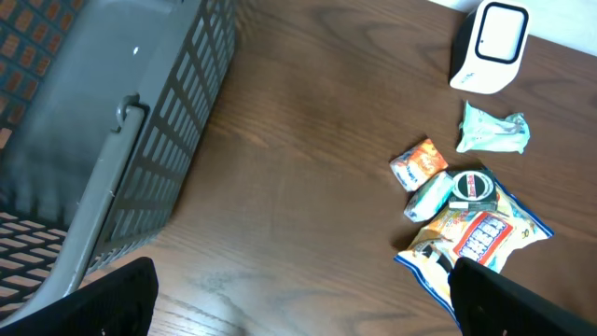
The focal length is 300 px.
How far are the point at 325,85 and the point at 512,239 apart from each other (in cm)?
35.1

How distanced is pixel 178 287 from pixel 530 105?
65.3cm

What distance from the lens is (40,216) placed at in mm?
396

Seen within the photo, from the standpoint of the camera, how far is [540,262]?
483mm

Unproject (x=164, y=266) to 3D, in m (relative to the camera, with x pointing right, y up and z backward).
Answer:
(-0.193, -0.139, -0.429)

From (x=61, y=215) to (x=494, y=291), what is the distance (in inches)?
19.45

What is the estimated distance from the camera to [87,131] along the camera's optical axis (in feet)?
1.381

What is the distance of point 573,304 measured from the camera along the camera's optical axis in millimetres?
476

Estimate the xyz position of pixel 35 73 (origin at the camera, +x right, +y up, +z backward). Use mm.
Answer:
(-354, 127, -400)

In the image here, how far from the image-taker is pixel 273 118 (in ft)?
1.583

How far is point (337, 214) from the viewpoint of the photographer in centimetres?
46.6

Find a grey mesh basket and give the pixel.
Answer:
[140,121]

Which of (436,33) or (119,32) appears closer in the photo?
(119,32)

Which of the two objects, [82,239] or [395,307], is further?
[395,307]

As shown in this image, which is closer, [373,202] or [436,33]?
[373,202]

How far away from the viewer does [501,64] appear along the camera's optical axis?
464 mm

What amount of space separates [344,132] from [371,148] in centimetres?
5.1

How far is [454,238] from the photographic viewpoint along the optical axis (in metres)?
0.436
